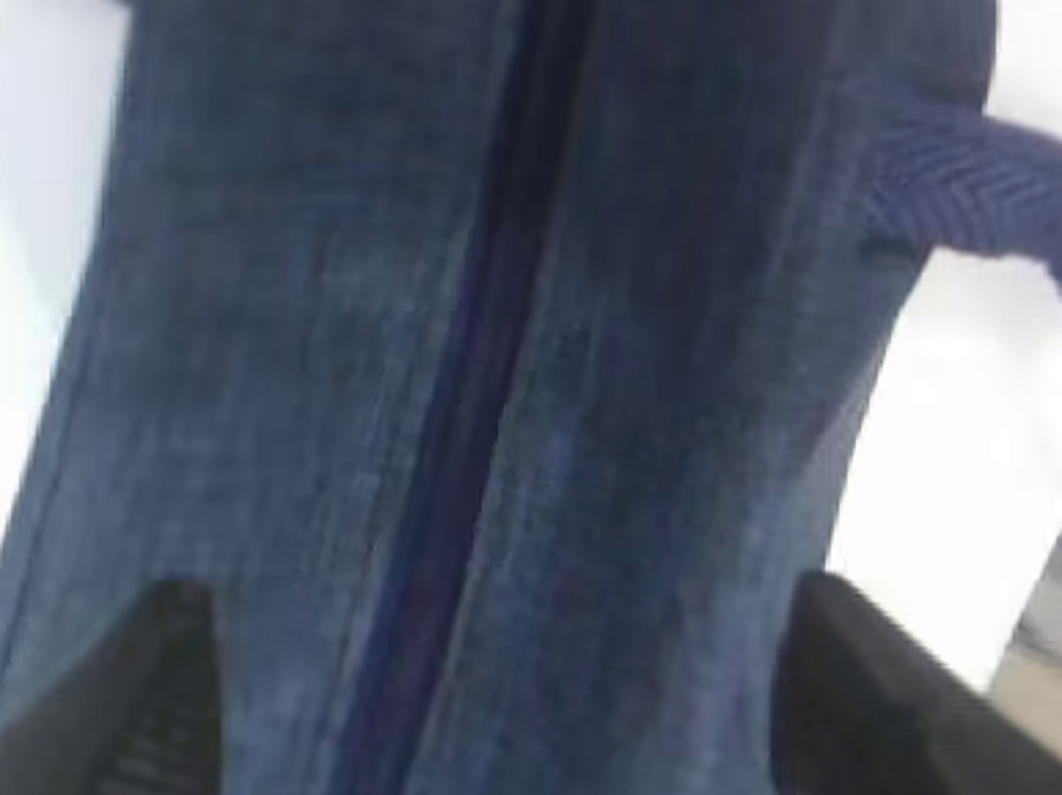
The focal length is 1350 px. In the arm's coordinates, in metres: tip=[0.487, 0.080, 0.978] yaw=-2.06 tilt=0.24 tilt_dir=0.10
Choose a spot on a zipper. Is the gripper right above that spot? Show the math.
Zipper: pixel (367, 752)
Going straight down, the gripper lands at: (601, 294)
Offset right in the picture ≈ -0.023 m
Offset up in the picture ≈ -0.036 m
Picture right, in the arm's axes = (cos(yaw), sin(yaw)) = (cos(-2.06), sin(-2.06)) = (-0.470, -0.883)
Picture up, in the arm's axes = (-sin(yaw), cos(yaw)) = (0.883, -0.470)
Move = offset right * picture right + offset up * picture up = -0.023 * (-0.470, -0.883) + (-0.036) * (0.883, -0.470) = (-0.021, 0.037) m
Goal = tip + move = (0.487, 0.080) + (-0.021, 0.037) = (0.466, 0.117) m
Length of the move = sqrt((-0.021)^2 + 0.037^2) = 0.043 m
Lined up (within 0.02 m)? 0.043 >= 0.02, so no
